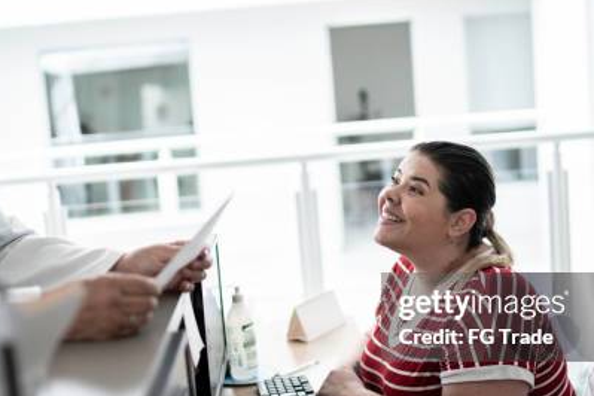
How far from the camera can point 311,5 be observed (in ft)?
23.6

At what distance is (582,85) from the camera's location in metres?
5.43

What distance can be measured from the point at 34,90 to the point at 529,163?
444cm

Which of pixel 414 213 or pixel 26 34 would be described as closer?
pixel 414 213

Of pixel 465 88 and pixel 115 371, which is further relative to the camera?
pixel 465 88

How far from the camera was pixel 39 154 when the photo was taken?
592 centimetres

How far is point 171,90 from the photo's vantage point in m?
7.61

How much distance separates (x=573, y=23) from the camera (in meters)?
5.55

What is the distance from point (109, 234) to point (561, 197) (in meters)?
2.50

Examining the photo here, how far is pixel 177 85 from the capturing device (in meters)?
7.58

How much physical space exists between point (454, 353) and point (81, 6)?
6085 mm

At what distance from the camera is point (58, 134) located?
7681mm

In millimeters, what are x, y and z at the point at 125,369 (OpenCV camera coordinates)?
(-165, 165, 792)

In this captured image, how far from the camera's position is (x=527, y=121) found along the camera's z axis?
22.4 feet

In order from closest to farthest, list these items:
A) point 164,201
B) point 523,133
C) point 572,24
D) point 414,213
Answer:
point 414,213 → point 523,133 → point 164,201 → point 572,24

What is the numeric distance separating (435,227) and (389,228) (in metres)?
0.10

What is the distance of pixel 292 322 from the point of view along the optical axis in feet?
7.21

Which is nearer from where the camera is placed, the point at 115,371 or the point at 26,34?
the point at 115,371

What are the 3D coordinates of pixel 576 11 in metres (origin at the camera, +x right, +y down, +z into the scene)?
(1.84, -1.23, 5.46)

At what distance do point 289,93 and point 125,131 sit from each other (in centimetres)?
174

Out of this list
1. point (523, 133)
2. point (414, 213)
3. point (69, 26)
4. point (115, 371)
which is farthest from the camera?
point (69, 26)

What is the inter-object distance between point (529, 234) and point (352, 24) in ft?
13.6

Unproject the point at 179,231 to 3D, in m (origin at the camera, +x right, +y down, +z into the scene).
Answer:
(-0.52, 0.15, 3.69)
